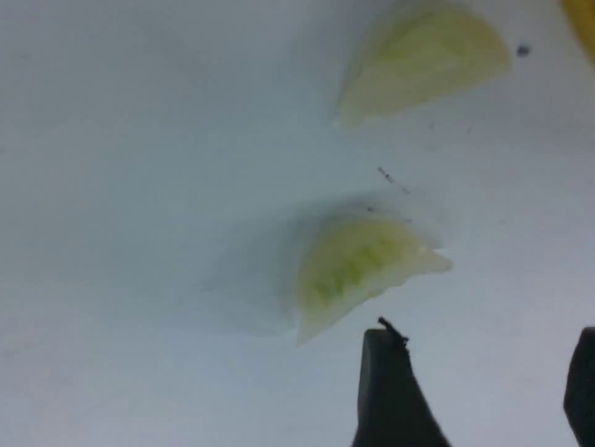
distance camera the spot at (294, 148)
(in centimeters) Roughly 20.1 cm.
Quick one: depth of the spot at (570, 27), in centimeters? 20.5 cm or so.
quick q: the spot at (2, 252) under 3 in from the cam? No.
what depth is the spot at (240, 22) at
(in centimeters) About 19.2 cm from the camera.
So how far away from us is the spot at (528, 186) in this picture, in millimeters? 214 mm or so.
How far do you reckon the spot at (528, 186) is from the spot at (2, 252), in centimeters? Straight line: 19.3 cm.
